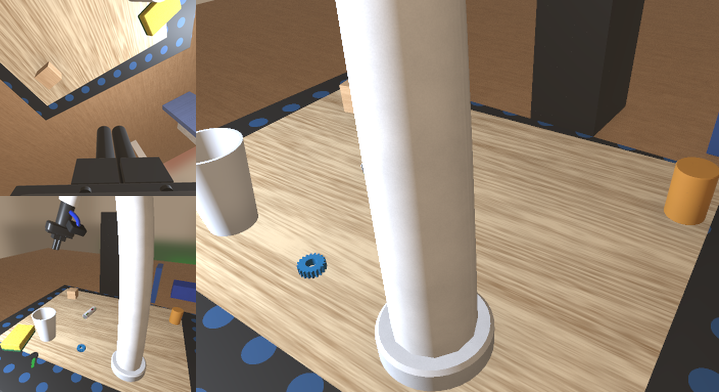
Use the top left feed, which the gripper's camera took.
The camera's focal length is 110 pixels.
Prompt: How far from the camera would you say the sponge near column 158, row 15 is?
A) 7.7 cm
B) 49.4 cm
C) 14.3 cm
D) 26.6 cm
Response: D) 26.6 cm

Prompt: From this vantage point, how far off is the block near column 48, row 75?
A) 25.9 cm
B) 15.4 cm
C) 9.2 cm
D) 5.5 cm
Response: A) 25.9 cm

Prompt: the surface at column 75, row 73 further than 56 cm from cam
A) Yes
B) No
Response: B) No

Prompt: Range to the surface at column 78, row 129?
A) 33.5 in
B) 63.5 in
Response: B) 63.5 in

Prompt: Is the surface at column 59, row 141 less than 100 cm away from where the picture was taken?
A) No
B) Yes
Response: A) No

